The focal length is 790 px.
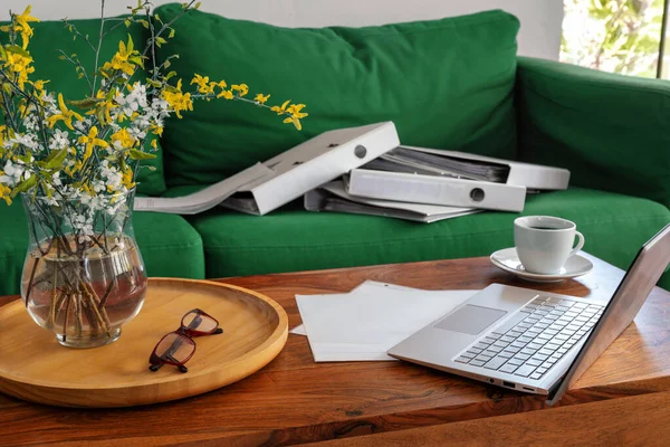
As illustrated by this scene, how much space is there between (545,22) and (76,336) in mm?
2139

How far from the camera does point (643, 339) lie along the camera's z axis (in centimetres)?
97

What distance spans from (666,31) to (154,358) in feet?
9.77

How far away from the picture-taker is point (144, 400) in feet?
2.57

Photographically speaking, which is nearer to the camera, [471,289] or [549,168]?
[471,289]

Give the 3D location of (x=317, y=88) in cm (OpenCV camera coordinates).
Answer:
(-4, -34, 202)

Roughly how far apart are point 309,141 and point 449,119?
42 cm

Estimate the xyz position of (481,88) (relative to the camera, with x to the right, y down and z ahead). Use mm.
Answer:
(397, -364, 2143)

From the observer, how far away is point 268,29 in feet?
6.67

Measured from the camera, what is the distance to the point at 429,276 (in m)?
1.23

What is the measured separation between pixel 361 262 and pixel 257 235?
0.22m

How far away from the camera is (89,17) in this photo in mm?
2221

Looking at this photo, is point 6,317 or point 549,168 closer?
point 6,317

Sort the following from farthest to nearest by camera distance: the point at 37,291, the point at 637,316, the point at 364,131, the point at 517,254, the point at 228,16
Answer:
the point at 228,16
the point at 364,131
the point at 517,254
the point at 637,316
the point at 37,291

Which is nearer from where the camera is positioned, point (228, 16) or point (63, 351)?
point (63, 351)

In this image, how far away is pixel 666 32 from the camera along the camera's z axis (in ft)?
10.6

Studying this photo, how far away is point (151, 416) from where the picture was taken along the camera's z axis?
777 millimetres

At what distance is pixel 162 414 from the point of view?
0.78 m

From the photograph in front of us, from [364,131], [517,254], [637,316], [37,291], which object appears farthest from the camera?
[364,131]

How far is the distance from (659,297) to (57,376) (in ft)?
2.63

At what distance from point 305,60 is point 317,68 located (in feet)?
0.12

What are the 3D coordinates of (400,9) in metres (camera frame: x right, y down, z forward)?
(0.20, -0.67, 2.48)

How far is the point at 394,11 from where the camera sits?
2479mm
